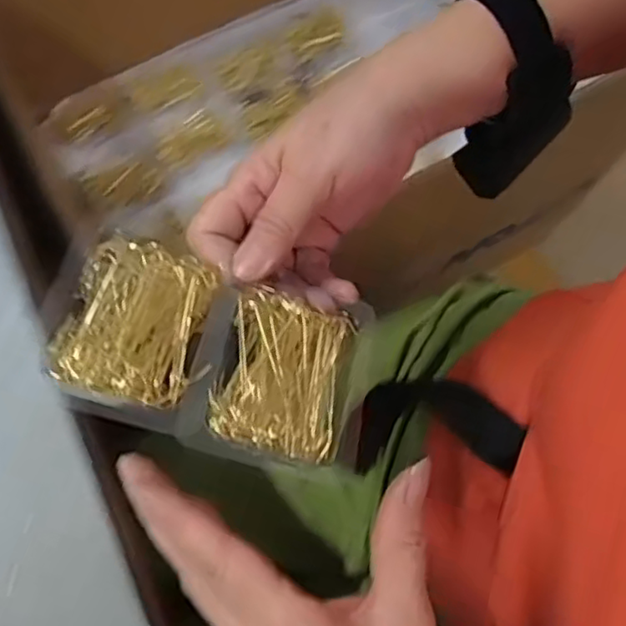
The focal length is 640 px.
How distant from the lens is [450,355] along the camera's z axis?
1.595 ft

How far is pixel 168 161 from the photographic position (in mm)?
621

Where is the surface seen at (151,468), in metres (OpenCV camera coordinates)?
(-0.063, 0.061, 0.249)

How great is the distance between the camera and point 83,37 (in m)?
1.22

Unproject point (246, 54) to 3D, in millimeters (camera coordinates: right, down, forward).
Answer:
(-70, -274, 677)

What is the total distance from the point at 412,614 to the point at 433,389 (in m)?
0.20

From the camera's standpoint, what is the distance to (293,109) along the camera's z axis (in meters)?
0.67

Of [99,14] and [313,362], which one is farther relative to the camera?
[99,14]

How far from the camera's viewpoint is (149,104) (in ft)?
2.17

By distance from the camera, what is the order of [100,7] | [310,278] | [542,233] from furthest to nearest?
[100,7] → [542,233] → [310,278]

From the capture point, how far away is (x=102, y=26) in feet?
3.93

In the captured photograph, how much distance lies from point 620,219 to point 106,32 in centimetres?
97.0

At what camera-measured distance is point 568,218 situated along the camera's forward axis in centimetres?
82.8

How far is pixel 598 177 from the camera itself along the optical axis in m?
0.76

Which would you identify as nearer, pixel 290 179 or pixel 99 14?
pixel 290 179

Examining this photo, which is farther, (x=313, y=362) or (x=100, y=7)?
(x=100, y=7)

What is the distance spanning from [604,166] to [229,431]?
656mm

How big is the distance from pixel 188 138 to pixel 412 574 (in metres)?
0.50

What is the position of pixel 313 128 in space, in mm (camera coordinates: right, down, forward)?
(0, -82, 284)

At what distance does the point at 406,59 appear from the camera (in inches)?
12.07

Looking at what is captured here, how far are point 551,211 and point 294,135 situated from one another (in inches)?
24.14

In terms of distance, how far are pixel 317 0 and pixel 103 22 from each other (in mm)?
667

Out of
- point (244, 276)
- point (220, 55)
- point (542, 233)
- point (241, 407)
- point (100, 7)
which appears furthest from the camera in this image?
point (100, 7)
